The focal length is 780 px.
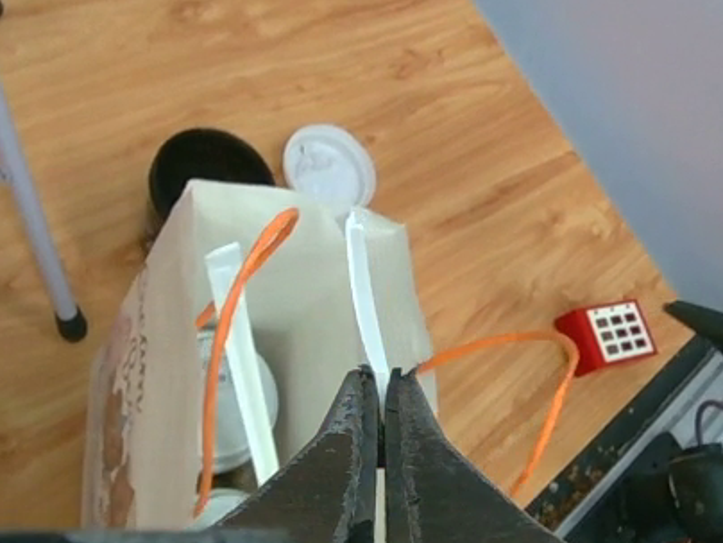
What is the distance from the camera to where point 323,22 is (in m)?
0.813

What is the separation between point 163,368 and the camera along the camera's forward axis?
1.145ft

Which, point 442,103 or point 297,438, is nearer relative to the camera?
point 297,438

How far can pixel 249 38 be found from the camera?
758mm

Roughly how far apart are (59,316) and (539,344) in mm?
452

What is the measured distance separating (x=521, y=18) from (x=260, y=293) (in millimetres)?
666

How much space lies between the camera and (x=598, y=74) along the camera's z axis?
3.043ft

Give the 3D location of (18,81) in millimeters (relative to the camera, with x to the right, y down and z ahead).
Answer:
(-273, -151, 629)

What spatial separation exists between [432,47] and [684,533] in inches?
22.31

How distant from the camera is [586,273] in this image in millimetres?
846

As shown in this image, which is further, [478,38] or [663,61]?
[478,38]

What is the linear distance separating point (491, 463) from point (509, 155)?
1.160ft

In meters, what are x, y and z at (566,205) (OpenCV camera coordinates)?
(0.234, -0.075, 0.876)

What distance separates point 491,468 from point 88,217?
0.401 meters

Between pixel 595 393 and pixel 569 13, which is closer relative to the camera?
pixel 595 393

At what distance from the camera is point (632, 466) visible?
2.499ft

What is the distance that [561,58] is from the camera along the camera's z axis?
0.953m

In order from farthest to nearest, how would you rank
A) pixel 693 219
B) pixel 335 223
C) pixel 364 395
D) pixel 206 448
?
pixel 693 219, pixel 335 223, pixel 206 448, pixel 364 395

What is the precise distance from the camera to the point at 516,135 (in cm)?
88.5

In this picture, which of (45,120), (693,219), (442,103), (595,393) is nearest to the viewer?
(45,120)

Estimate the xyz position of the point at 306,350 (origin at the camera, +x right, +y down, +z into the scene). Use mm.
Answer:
(-33, 48, 476)

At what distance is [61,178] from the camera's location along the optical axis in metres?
0.611

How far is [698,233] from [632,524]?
38.5 centimetres
